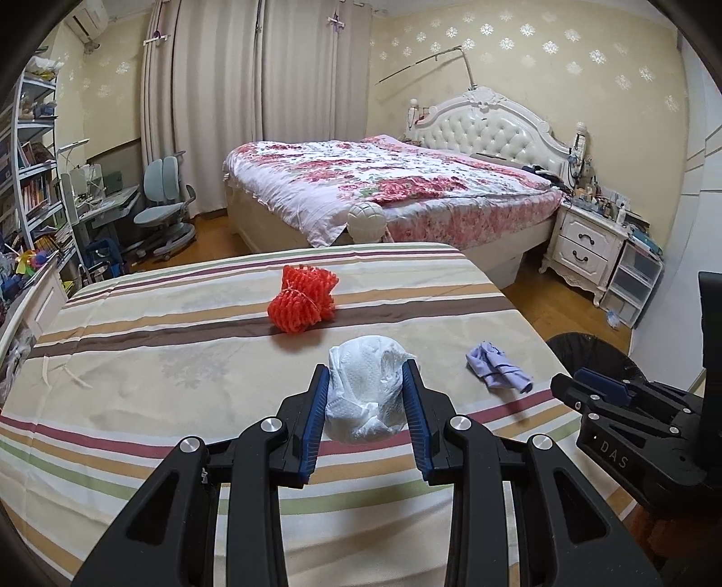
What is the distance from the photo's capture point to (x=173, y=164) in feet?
5.310

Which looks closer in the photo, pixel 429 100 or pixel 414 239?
pixel 414 239

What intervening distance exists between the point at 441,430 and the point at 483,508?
0.031 meters

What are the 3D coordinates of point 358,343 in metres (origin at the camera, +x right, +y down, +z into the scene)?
(-0.003, 0.018, 0.123)

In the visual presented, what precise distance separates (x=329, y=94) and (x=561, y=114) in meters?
2.322

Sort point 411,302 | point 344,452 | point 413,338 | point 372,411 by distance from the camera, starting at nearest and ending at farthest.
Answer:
point 372,411 → point 344,452 → point 413,338 → point 411,302

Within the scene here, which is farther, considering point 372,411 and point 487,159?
point 487,159

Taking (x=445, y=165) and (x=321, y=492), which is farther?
(x=445, y=165)

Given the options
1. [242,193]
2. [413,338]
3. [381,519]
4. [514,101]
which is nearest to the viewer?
[381,519]

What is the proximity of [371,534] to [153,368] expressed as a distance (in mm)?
247

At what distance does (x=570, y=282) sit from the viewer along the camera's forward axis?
153.6 centimetres

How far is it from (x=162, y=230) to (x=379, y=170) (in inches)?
81.24

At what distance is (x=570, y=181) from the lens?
59.65 inches

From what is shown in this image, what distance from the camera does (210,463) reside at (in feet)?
0.199

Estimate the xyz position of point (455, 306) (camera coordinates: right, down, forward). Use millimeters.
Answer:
(108, 4, 316)

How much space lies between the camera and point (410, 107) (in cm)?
245.9

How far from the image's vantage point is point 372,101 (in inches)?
107.49

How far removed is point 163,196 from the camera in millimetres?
1752

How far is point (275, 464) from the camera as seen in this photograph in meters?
0.063

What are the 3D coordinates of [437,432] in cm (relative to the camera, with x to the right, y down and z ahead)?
(2.2, 3.8, 7.3)

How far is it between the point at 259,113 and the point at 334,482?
2.937 meters

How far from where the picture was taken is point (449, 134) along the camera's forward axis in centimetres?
223.8

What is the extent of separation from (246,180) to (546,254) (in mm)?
1921
